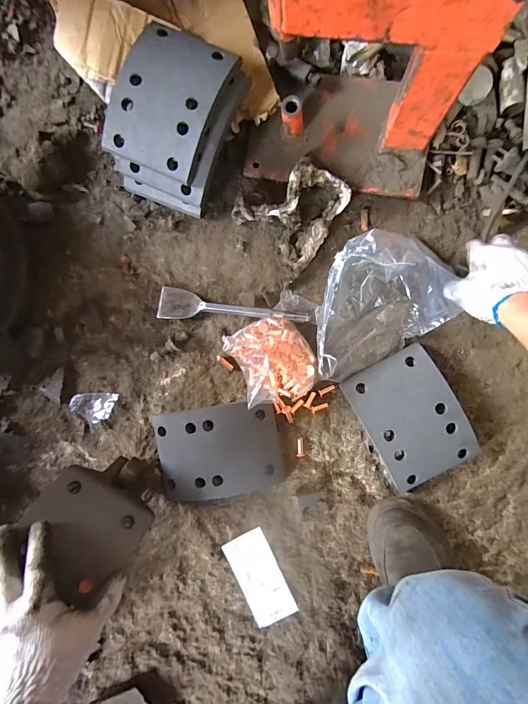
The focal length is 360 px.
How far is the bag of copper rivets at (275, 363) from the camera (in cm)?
51.9
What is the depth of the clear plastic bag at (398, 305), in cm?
50.6
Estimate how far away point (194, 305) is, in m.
0.531
